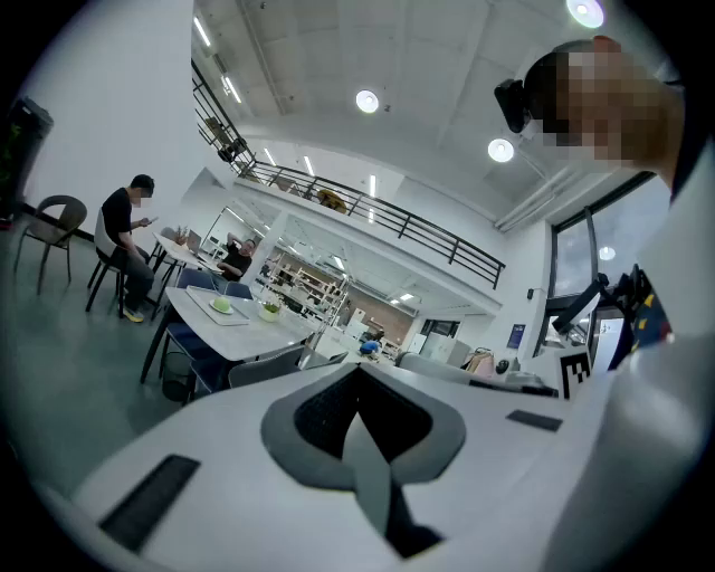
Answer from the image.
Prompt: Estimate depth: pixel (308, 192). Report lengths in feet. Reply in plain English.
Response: Roughly 13.1 ft from the viewpoint.

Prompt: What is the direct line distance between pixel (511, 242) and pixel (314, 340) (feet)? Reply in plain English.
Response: Best guess: 16.9 ft.

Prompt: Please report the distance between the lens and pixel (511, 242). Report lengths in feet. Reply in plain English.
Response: Roughly 10.7 ft from the viewpoint.

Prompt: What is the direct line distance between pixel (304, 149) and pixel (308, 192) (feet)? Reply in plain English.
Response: Just about 10.8 ft.

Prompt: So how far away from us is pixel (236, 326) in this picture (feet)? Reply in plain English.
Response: Pixel (236, 326) sits about 2.6 ft away.

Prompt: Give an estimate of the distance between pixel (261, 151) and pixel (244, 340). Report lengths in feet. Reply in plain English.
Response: Straight line: 30.7 ft.

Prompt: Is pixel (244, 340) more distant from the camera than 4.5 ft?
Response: No

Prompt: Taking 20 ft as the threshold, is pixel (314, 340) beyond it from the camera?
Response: No

